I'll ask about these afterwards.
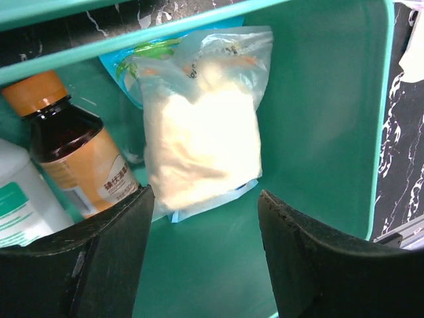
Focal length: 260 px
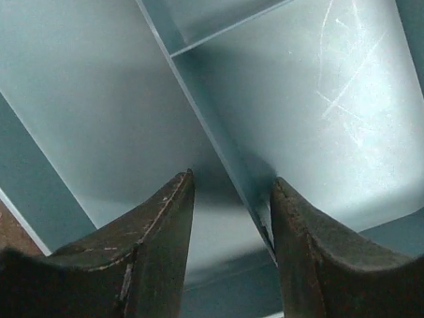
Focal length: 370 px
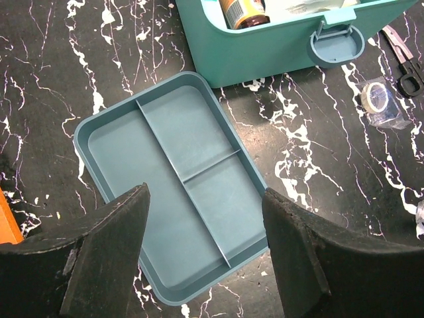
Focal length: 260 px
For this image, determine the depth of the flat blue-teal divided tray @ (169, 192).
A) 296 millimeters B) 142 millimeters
A)
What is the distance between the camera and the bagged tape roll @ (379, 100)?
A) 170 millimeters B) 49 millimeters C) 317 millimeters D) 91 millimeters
C)
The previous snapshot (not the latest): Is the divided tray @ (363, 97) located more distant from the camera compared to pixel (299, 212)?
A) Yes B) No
A)
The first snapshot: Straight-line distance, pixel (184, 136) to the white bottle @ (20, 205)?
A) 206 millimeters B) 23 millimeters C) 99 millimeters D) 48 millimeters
C)
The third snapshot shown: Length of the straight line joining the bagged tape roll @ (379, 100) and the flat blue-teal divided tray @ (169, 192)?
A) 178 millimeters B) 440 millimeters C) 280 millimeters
C)
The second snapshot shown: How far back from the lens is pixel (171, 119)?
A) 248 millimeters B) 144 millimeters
B)
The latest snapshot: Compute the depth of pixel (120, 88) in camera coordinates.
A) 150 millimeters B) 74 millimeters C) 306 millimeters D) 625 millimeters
C)
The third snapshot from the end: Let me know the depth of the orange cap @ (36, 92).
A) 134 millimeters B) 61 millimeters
A)
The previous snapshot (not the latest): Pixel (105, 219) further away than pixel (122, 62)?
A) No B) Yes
B)
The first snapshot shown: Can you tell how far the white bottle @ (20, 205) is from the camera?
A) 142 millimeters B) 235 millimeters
A)
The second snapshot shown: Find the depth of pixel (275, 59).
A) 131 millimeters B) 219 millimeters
A)
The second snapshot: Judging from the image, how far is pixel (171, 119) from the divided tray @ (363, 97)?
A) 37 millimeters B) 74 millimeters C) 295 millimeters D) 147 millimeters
B)
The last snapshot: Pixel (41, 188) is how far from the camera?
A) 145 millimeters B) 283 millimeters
B)
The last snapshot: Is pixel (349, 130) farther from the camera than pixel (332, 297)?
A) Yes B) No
A)
